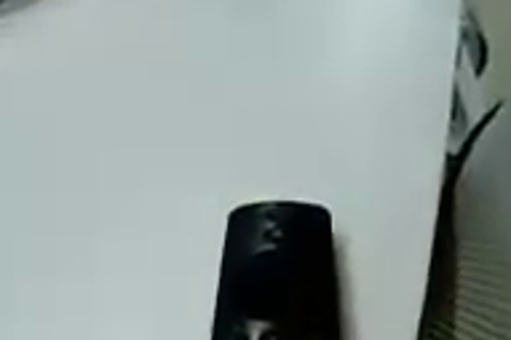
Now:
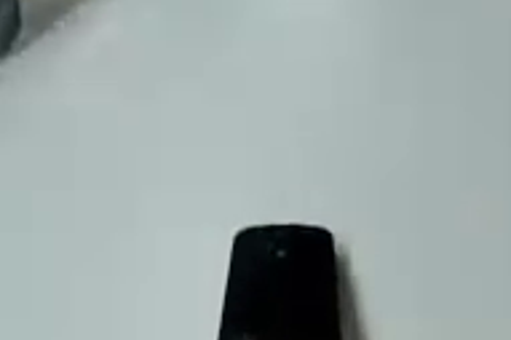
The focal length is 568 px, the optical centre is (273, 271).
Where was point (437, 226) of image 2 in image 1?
[184, 222]
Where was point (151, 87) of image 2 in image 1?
[59, 67]
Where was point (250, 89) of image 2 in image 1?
[126, 84]
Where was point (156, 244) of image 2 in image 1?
out of view
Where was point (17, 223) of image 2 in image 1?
out of view
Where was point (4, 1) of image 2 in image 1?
out of view
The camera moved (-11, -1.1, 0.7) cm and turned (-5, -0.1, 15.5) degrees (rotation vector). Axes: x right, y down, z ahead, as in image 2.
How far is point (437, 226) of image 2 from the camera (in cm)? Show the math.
Match in image 1: (184, 222)
Lens distortion: small
With the camera's turn undone = (184, 222) rotated by (5, 0.1, -15.5) degrees = (168, 198)
Disparity in x = 168 - 437 = -269 px
Pixels from centre = 168 - 273 = -105 px
Depth = (focal length * move right - pixels from centre * move ahead) / disparity = (568 * (-11) - (-105) * 0.7) / (-269) = (-6248 - (-73.5)) / (-269) = -6174.5 / (-269) = 23.0 cm
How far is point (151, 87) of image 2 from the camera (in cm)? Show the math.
Match in image 1: (59, 67)
Lens distortion: too large to triangulate
Estimated depth ~ 34.3 cm
